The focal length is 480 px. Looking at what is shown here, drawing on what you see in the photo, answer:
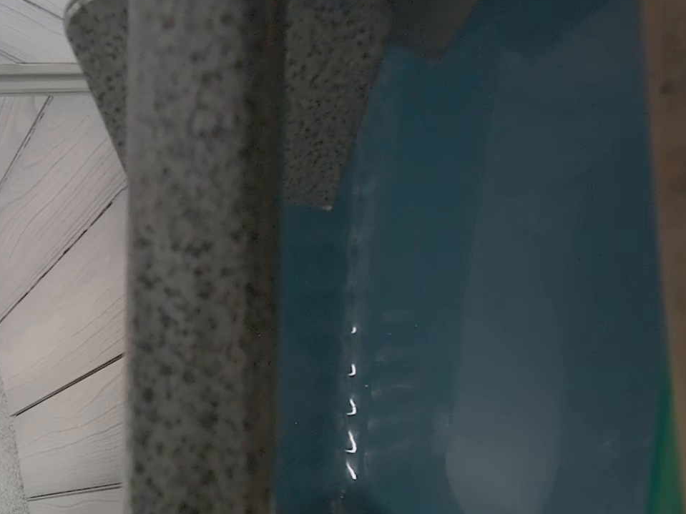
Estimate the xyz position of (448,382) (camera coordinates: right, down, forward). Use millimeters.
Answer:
(42, 51, 224)

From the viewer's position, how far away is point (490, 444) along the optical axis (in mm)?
209

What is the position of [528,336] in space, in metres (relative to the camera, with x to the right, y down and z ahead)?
(0.060, 0.027, 0.192)

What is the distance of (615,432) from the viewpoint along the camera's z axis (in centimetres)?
17.3

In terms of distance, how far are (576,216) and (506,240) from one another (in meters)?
0.024

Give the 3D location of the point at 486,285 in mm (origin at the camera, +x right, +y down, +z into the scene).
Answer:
(50, 11, 204)

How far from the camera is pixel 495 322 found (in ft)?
0.666

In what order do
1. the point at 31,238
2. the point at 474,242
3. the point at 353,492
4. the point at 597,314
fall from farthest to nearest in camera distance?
the point at 31,238
the point at 353,492
the point at 474,242
the point at 597,314

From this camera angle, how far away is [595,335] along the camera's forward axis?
6.91 inches

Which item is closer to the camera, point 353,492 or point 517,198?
point 517,198

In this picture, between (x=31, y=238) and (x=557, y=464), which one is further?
(x=31, y=238)

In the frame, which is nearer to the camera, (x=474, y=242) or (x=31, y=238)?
(x=474, y=242)

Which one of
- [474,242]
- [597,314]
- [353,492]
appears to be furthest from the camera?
[353,492]

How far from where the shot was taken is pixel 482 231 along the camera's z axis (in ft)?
0.669

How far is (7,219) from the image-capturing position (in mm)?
571

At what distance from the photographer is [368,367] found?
252 mm

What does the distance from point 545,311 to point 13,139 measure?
65.5cm

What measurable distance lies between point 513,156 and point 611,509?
11.0 cm

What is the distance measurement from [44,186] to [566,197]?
0.634m

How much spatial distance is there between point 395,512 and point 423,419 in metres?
0.056

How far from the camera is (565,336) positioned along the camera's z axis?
18.3 cm

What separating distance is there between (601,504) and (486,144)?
118 millimetres

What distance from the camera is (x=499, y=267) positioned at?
0.200 m
